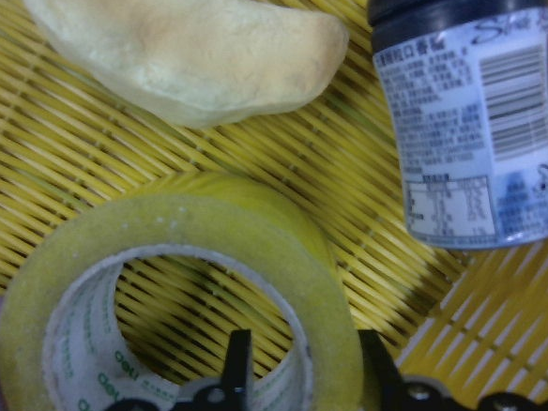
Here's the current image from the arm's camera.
[request] Give me the range from the camera to pixel <356, 373>.
a. 7.3 centimeters b. 12.8 centimeters c. 4.1 centimeters d. 2.3 centimeters
[reply] b.
[request] Let me know whether pixel <117, 293> is farther from the camera than 9 centimeters.
a. No b. Yes
[reply] b.
[request] Which one is more distant from the lens: pixel <118, 349> or pixel <117, 75>?
a. pixel <117, 75> b. pixel <118, 349>
[reply] b.
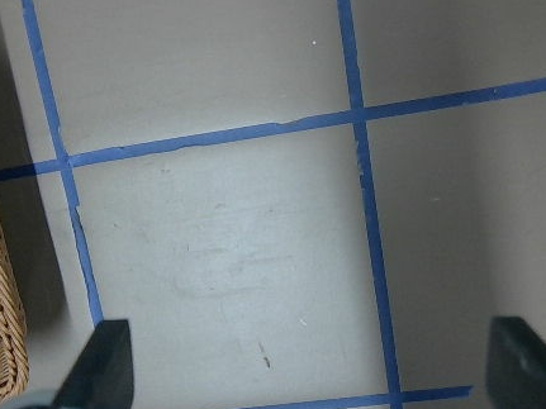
[request] Give me the range from the camera to pixel <520, 403>.
a. 12.7 centimeters b. 7.4 centimeters
[reply] a.
[request] Let me know whether pixel <208, 137> is farther from the camera than 110 centimeters.
a. Yes b. No
[reply] b.
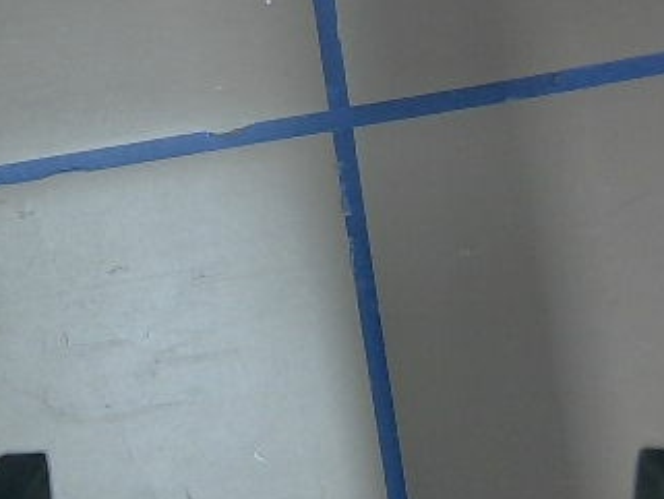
[request] Give me the range from the camera to pixel <631, 79>.
a. 45.2 centimeters b. 79.3 centimeters
[reply] a.
[request] Let me know whether pixel <344, 429> is farther from the camera than 30 centimeters.
a. Yes b. No
[reply] a.
